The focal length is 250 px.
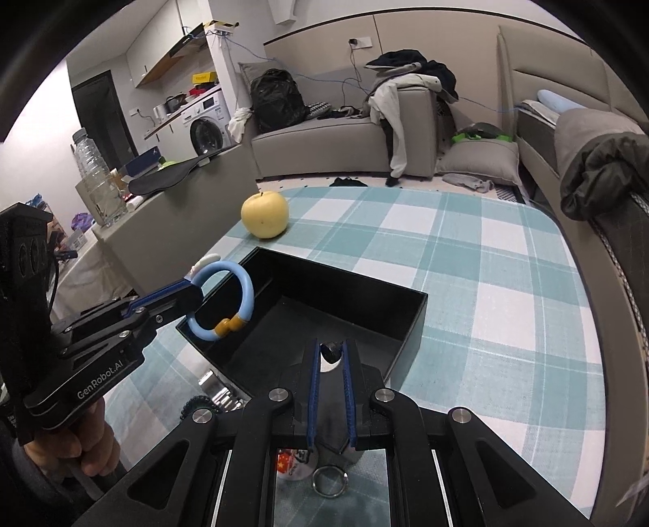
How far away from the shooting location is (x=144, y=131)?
2027 mm

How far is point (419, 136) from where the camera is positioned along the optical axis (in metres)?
1.029

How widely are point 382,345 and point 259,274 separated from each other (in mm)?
141

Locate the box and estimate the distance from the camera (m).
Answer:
[365,300], 0.203 m

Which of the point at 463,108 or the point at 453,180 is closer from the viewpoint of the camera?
the point at 453,180

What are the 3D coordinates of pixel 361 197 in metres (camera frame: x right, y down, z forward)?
(0.053, -0.152, 0.434)

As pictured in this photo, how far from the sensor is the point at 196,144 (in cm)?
178.4

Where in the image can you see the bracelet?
[227,300]

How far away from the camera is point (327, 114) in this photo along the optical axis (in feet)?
4.393

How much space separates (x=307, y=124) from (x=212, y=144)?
1.017 m

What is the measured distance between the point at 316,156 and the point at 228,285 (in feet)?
4.255

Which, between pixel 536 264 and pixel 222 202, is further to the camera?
pixel 222 202

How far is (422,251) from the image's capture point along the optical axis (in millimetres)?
300

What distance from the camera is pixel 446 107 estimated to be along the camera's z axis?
126.2cm

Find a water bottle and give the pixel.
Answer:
(95, 178)

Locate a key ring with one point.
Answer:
(329, 480)

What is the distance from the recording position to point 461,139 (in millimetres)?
1178

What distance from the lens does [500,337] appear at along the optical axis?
0.194 metres

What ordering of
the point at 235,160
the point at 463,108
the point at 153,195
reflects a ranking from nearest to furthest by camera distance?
the point at 153,195
the point at 235,160
the point at 463,108

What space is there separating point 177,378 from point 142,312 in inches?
6.25

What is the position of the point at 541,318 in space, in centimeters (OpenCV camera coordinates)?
(21.9, 4.0, 19.1)
